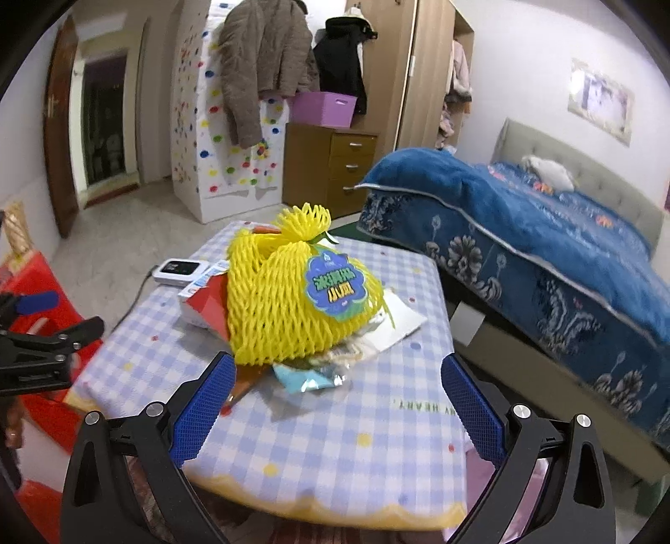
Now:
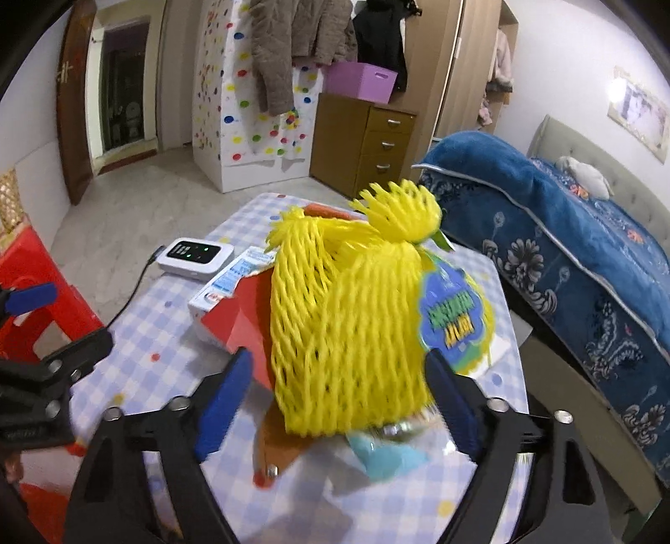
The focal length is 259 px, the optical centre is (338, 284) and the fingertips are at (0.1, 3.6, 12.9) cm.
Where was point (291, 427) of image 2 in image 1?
[236, 358]
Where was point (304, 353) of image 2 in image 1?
[245, 312]
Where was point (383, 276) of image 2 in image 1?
[285, 261]
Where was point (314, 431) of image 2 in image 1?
[251, 360]
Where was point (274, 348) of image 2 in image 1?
[229, 314]
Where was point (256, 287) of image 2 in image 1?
[220, 281]
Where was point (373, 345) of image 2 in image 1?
[280, 301]
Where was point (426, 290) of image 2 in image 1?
[311, 267]
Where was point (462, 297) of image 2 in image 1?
[343, 271]
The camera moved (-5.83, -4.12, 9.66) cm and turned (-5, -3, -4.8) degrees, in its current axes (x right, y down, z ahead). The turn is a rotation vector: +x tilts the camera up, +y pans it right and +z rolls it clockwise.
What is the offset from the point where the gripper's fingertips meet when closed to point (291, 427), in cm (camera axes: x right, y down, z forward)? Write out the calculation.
Same point in image 1: (236, 358)
Lens distortion: too large to triangulate
Estimated depth ≈ 13.3 cm
Right of the camera ≈ -2.7 cm
Down from the camera ≈ 8.3 cm
Offset = (right, down, depth) − fingertips = (-2.7, 8.3, 13.3) − (0.1, 3.6, 12.9) = (-2.8, 4.7, 0.4) cm
If I closed now, would that point be between the fingertips? no
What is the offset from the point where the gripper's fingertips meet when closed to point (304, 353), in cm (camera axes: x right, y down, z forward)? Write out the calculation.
Same point in image 1: (245, 312)
Lens distortion: small
Corrected for the turn = (245, 312) rotated by (5, 3, 4.8) degrees = (259, 282)
Disparity in y = 282 − 353 = -71 px
Pixels from centre = 282 − 284 = -2 px
Depth = (focal length × move down − pixels from centre × move ahead) / disparity = (259 × (-4.12) − (-2) × 9.66) / (-71) = (-1067.08 − (-19.32)) / (-71) = -1047.76 / (-71) = 14.8 cm
Right of the camera ≈ -2.0 cm
Down from the camera ≈ 4.1 cm
Offset = (right, down, depth) − fingertips = (-2.0, 4.1, 14.8) − (0.1, 3.6, 12.9) = (-2.1, 0.5, 1.9) cm
If I closed now, would that point be between the fingertips? no
